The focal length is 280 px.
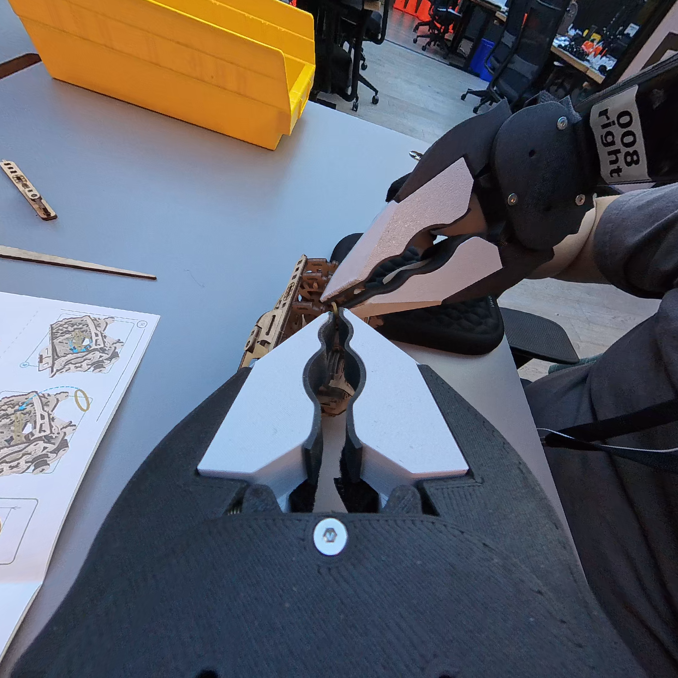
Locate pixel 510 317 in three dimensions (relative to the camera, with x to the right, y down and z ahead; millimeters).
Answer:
(306, -38, 508)

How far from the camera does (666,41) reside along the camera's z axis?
518 millimetres

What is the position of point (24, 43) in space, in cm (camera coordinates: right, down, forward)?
(-39.8, -37.3, 36.0)

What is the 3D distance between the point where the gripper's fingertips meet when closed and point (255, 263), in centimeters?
14.7

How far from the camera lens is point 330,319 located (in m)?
0.12

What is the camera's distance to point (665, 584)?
216 mm

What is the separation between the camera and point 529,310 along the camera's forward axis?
164.0cm

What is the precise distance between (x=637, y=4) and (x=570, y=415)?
5.20m

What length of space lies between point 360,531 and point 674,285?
15.52 inches

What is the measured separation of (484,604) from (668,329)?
33.3cm

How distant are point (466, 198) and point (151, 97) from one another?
0.41 metres

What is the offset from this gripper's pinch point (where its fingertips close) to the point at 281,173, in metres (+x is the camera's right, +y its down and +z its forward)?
(-0.072, -0.192, 0.203)

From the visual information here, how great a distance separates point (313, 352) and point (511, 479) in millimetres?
67

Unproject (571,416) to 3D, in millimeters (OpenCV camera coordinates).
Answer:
(248, 83, 303)

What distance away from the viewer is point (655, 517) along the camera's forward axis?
0.22 meters

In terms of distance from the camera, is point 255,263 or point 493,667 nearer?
point 493,667

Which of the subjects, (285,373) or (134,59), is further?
(134,59)

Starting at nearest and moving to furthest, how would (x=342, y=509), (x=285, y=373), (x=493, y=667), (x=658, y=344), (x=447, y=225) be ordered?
(x=493, y=667) → (x=285, y=373) → (x=447, y=225) → (x=342, y=509) → (x=658, y=344)

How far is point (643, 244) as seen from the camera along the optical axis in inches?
10.97

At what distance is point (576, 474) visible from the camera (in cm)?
27.2

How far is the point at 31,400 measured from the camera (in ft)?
0.53

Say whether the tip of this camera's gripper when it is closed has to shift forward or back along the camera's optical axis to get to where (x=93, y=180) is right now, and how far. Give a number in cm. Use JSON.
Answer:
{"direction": "forward", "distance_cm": 11.4}

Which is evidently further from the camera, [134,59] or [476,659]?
[134,59]

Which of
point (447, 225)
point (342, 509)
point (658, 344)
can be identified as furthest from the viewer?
point (658, 344)

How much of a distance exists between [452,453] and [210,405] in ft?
0.22

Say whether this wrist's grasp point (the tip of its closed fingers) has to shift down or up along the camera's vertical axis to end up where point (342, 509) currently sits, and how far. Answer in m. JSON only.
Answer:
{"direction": "down", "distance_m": 0.119}

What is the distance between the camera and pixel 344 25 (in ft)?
5.87
